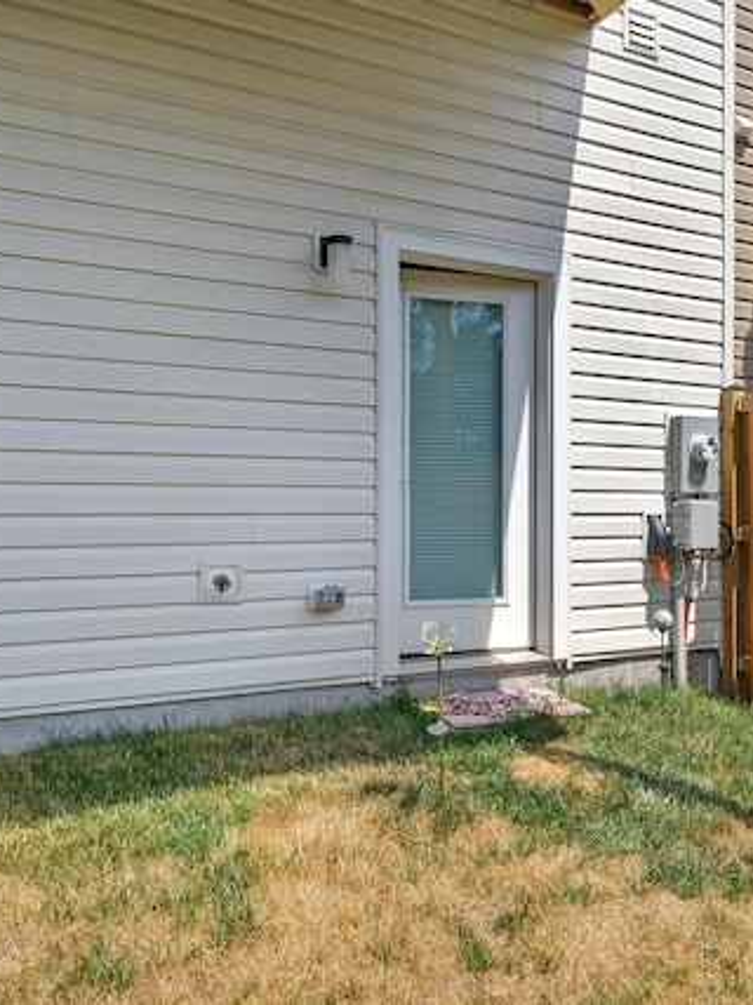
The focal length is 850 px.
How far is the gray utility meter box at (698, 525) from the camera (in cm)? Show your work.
Opposite edges: (695, 498), (695, 551)
True span: about 30.0 cm
Apparent span = 551 - 498 = 53 px
Distance from the camera = focal length * true span / apparent span = 850 * 30.0 / 53 = 481.1 cm
